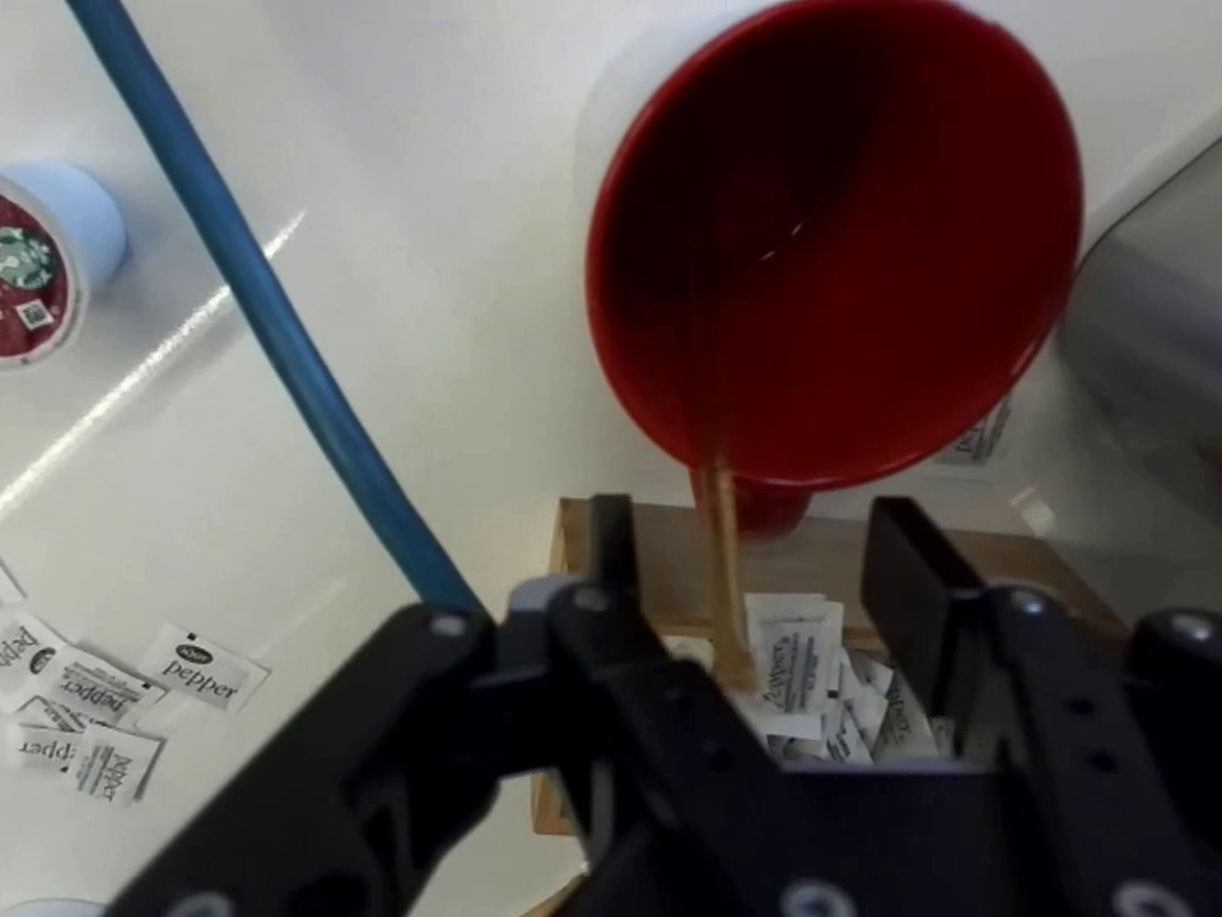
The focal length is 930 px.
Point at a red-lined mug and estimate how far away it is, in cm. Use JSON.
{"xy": [830, 170], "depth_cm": 25.7}
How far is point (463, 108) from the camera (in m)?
0.252
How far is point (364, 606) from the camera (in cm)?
32.4
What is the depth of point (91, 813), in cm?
35.8
